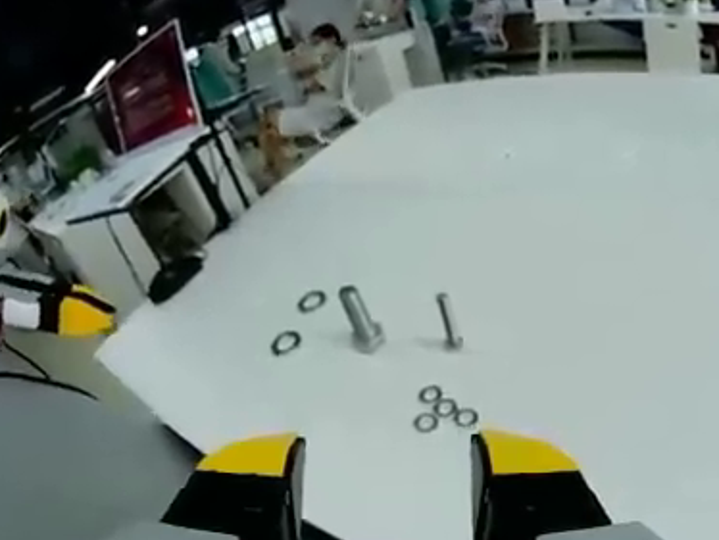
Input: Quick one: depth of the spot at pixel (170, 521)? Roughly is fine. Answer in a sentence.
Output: The image puts the spot at pixel (170, 521) at a depth of 0.06 metres.
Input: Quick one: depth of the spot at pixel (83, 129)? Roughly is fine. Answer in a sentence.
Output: The image puts the spot at pixel (83, 129) at a depth of 3.63 metres.
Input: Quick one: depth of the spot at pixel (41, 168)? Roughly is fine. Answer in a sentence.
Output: The image puts the spot at pixel (41, 168) at a depth of 3.33 metres.
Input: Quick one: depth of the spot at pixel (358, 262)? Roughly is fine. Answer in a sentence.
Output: The image puts the spot at pixel (358, 262) at a depth of 0.52 metres.
